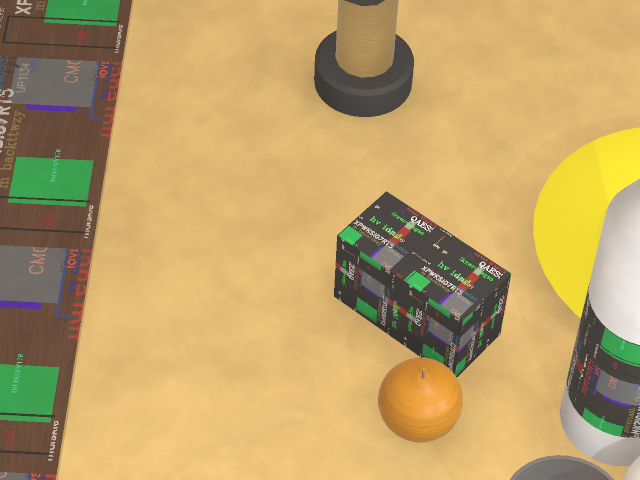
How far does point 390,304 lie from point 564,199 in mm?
205

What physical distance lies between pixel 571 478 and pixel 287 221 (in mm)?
360

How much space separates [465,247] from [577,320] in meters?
0.127

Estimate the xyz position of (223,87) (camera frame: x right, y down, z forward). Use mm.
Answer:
(-86, -136, 1604)

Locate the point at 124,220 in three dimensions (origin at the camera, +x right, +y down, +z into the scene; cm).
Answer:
(-16.3, -1.6, 150.5)

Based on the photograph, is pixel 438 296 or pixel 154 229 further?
pixel 154 229

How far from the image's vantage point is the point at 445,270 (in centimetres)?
137.8

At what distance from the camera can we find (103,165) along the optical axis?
2600 mm

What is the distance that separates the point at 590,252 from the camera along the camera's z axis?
4.884ft

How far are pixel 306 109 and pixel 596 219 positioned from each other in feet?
0.899

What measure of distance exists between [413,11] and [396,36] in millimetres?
80

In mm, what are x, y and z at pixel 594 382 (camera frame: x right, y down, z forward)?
(199, 103, 1306)

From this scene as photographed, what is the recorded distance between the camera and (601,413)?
1.323m

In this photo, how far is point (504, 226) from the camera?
1.512 meters

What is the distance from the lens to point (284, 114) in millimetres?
1585

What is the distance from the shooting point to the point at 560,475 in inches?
50.33

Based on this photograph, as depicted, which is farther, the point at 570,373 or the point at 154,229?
the point at 154,229

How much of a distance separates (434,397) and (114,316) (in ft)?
0.910

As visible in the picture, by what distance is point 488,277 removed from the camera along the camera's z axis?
4.510ft

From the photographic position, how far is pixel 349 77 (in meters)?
1.567

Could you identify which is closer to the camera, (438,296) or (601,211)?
(438,296)
